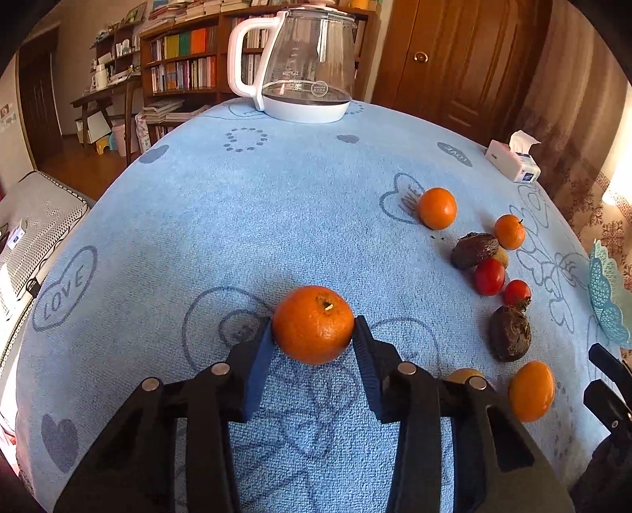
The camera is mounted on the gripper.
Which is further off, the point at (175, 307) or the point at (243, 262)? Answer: the point at (243, 262)
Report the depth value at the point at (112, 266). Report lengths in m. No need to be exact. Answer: 0.12 meters
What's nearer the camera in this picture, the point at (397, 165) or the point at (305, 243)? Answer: the point at (305, 243)
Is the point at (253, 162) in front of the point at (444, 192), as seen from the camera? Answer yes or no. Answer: no
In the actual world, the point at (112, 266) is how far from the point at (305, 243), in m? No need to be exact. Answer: 0.14 meters
